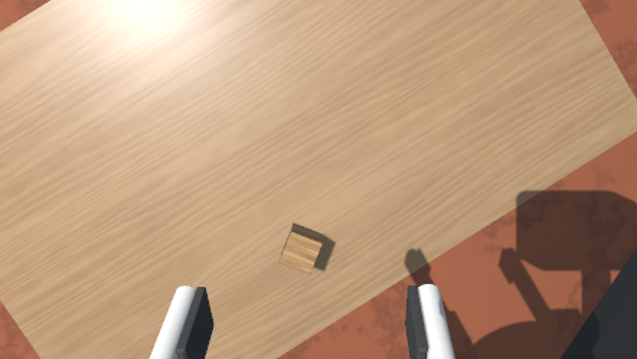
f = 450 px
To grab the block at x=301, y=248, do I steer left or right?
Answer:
left
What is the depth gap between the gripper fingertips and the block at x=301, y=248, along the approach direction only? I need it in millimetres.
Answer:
135 mm
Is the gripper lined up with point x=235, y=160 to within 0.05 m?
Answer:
no
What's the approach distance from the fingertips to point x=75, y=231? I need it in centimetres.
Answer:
14.9 cm
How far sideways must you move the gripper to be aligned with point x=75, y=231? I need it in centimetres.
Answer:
left: 16.5 cm
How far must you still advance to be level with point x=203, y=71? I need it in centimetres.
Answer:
19.8 cm
